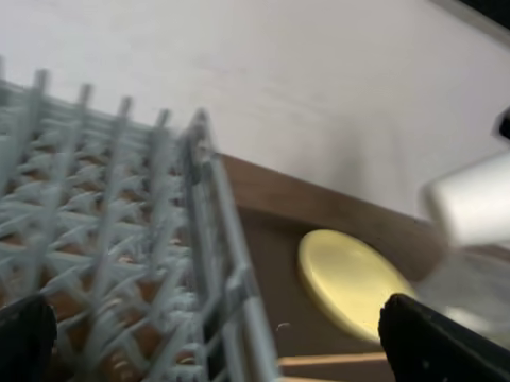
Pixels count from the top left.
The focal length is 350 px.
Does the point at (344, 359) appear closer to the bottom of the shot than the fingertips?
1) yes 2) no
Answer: 1
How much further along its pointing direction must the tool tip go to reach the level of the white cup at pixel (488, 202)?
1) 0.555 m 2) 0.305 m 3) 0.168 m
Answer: 3
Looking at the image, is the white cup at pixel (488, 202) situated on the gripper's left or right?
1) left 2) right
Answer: 2
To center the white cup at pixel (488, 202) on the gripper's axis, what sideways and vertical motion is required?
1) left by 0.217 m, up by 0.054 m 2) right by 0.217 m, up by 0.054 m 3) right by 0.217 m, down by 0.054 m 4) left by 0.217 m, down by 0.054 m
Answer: 3
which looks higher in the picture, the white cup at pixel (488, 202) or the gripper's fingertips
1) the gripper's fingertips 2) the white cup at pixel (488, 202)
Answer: 2
